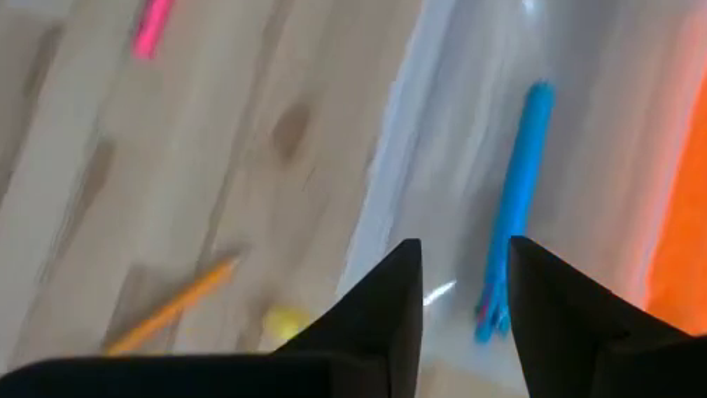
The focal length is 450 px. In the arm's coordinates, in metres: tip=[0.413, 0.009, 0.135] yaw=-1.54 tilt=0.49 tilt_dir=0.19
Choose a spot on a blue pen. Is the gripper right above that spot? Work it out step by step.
Blue pen: pixel (514, 205)
Spot straight below the gripper: (461, 240)
Offset right in the image ≈ 0.027 m
Offset up in the image ≈ 0.018 m
Image right, in the arm's axes = (cos(yaw), sin(yaw)) = (cos(-1.54), sin(-1.54)) = (0.031, -1.000)
Image up, in the arm's axes = (-sin(yaw), cos(yaw)) = (1.000, 0.031)
Move = offset right × image right + offset up × image up = 0.027 × (0.031, -1.000) + 0.018 × (1.000, 0.031) = (0.019, -0.026) m
New position = tip + move = (0.413, 0.009) + (0.019, -0.026) = (0.432, -0.017) m
Length of the move = √(0.019² + (-0.026)²) = 0.032 m
Lined up (within 0.02 m)? 0.032 ≥ 0.02, so no
